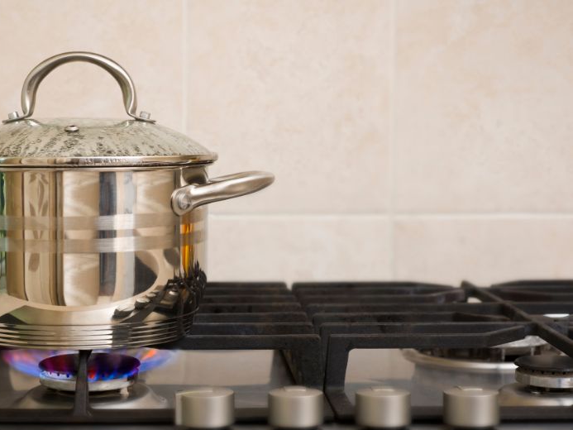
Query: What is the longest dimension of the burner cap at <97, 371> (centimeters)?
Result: 7.5
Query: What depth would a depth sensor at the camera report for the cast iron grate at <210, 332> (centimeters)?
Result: 108.5
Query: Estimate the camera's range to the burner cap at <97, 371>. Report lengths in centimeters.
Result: 106.0
